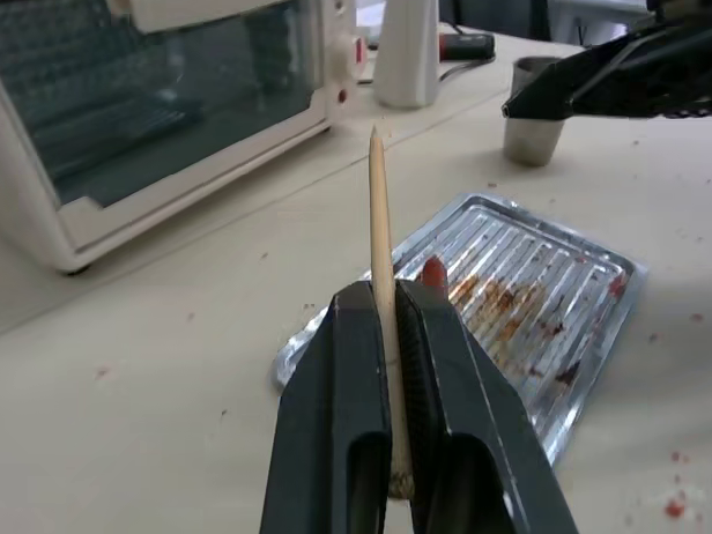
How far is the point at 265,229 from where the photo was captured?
1.196ft

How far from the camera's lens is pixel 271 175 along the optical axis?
0.430m

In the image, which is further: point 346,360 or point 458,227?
point 458,227

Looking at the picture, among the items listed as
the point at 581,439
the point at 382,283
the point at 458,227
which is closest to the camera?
the point at 382,283

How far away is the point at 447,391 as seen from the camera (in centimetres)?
6.4

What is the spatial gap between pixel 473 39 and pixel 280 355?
23.79 inches

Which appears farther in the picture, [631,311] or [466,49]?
[466,49]

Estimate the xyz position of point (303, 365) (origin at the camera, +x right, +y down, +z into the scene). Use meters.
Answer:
(-0.008, 0.016, 0.071)

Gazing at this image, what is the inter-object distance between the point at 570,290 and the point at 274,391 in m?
0.197

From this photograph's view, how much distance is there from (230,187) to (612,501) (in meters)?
0.355

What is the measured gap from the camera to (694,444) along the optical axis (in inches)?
8.47

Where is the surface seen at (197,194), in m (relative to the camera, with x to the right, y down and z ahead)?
(-0.121, -0.055, 0.345)

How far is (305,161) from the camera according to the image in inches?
17.75

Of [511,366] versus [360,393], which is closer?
[360,393]

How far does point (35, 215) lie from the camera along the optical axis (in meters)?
0.268

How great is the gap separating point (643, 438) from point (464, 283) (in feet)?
0.423

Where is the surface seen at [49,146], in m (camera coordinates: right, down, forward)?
(-0.174, -0.069, 0.255)

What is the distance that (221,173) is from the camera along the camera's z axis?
0.357m

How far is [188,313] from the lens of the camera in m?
0.293

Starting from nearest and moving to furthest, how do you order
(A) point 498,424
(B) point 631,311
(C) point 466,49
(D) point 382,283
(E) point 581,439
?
(A) point 498,424 → (D) point 382,283 → (E) point 581,439 → (B) point 631,311 → (C) point 466,49

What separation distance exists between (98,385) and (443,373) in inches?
9.69

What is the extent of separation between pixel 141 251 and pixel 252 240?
0.083m

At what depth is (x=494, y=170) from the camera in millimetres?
435
